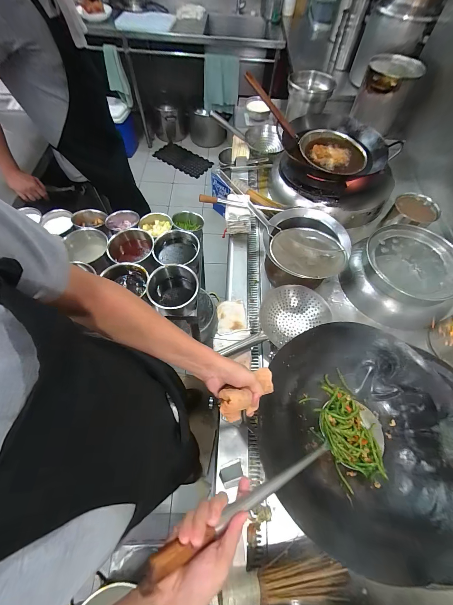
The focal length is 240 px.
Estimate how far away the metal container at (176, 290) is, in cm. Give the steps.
Endpoints: (146, 289), (199, 289)
Real size ≈ 18.0 cm
Apparent size = 199 - 146 = 53 px
Distance = focal length * real size / apparent size = 240 * 18.0 / 53 = 81.5 cm
